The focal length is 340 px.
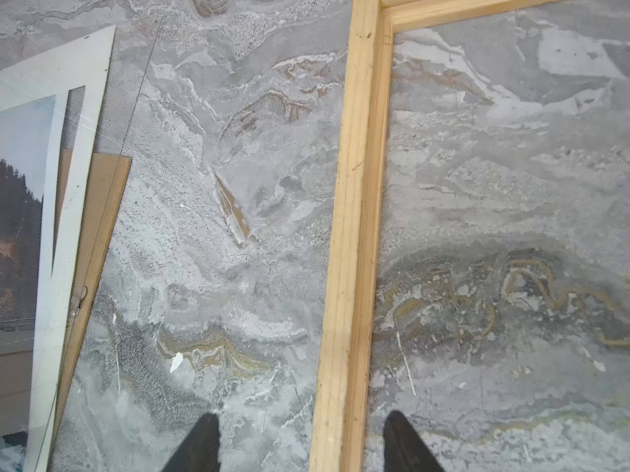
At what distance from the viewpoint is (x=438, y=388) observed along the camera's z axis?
153 mm

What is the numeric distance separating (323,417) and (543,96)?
16.8cm

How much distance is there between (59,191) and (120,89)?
0.310 ft

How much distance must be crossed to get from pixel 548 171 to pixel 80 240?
0.300m

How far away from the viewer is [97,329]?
23.2cm

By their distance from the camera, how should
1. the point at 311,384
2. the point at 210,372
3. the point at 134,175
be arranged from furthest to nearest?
the point at 134,175, the point at 210,372, the point at 311,384

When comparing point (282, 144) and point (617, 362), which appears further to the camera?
point (282, 144)

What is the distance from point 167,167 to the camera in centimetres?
23.5

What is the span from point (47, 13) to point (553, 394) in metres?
0.496

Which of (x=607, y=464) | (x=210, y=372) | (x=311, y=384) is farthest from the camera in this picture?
(x=210, y=372)

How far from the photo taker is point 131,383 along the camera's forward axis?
0.213 metres

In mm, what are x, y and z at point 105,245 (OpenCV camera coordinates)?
(-154, 7, 241)

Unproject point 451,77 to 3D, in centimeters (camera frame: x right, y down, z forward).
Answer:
(6.9, -7.6, 17.6)

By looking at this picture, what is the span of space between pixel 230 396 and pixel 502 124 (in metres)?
0.191

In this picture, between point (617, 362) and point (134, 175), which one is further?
point (134, 175)

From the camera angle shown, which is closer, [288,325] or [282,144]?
[288,325]

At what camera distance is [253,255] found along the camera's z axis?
0.651 feet

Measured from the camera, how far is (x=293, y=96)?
20.9 cm

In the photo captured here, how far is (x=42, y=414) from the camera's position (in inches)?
9.17

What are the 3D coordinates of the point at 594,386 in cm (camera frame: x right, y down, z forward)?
(10.7, 5.4, 13.5)

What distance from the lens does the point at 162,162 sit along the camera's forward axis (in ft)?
0.779

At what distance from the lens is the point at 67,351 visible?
0.236 meters

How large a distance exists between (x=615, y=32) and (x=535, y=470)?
0.576 ft
